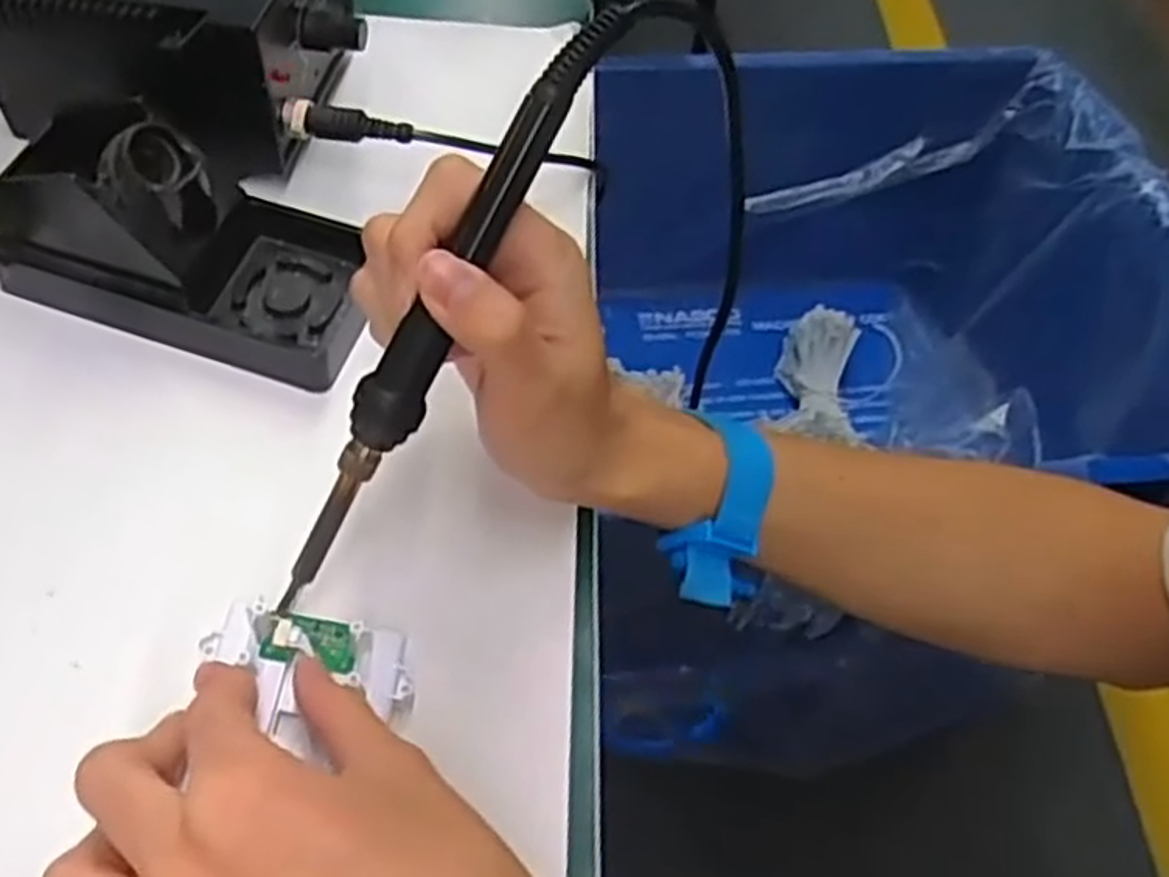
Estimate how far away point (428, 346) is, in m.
0.293
